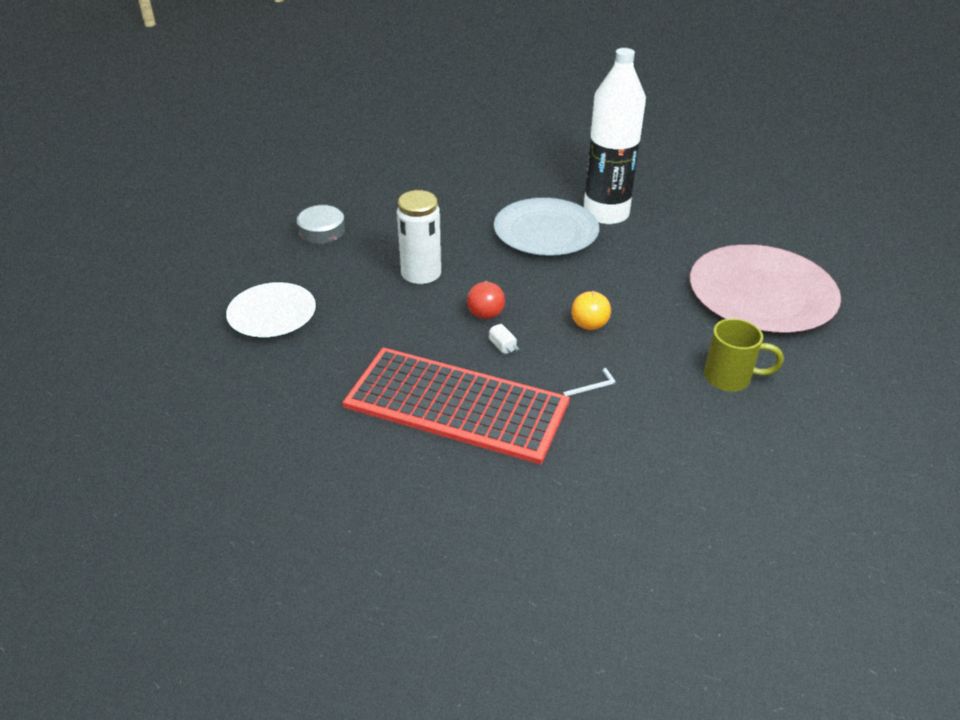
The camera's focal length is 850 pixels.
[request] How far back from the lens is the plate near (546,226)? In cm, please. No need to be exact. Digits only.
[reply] 160
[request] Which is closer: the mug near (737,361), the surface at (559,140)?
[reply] mug near (737,361)
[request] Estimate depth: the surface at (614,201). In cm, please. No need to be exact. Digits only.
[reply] 158
